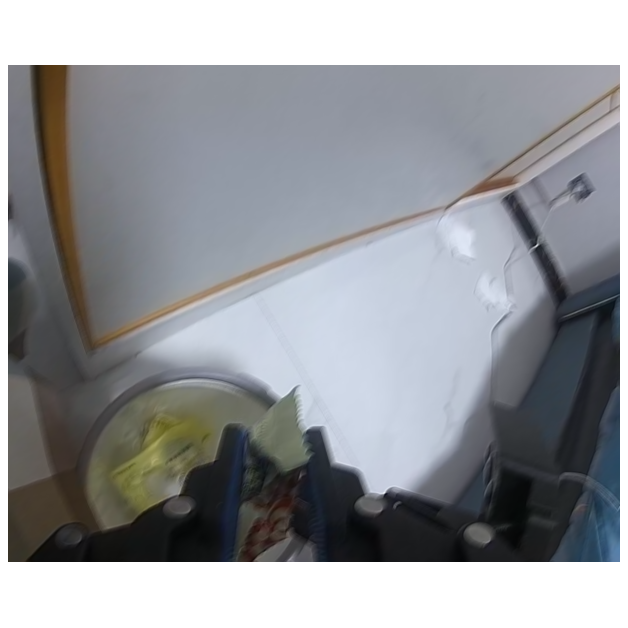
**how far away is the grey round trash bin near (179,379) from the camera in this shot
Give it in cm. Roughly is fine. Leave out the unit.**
27

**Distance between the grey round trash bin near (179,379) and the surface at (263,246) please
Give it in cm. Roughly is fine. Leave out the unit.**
18

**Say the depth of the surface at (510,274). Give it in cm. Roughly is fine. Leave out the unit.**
107

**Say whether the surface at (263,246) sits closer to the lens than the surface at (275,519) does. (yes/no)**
no

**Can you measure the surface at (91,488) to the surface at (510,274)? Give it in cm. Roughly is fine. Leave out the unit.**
122

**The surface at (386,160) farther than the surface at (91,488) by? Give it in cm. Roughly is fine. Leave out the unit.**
13

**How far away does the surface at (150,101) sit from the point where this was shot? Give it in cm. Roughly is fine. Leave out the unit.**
11

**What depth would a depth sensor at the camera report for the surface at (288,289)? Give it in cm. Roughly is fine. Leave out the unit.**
62

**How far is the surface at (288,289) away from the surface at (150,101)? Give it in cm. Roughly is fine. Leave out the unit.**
51

